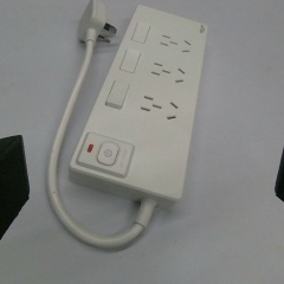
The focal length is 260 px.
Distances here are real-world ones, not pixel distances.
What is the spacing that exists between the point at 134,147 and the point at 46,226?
86mm

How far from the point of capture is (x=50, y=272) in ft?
0.56

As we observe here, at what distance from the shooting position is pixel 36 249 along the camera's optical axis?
0.17 metres

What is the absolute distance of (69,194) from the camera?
0.647 ft

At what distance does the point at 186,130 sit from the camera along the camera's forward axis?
8.51 inches

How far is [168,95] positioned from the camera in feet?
0.76

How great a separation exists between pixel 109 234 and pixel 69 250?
3.0cm

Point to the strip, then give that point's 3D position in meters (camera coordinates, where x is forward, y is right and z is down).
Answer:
[144,99], at (0.224, 0.002, -0.037)

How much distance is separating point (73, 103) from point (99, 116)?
33 mm

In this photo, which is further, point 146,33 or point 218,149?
point 146,33

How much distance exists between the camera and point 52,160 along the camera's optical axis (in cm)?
19.9

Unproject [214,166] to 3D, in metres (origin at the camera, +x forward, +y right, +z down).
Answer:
(0.233, 0.065, 0.022)

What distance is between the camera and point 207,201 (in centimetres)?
21.5

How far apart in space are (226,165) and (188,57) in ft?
0.37

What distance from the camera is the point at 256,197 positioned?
8.88 inches

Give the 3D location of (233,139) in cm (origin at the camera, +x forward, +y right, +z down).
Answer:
(25.2, 8.9, -0.3)

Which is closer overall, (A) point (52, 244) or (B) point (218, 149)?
(A) point (52, 244)

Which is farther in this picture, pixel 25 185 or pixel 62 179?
pixel 62 179

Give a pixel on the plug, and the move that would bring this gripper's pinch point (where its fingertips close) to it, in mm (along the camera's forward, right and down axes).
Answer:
(95, 18), offset (142, -53, -125)
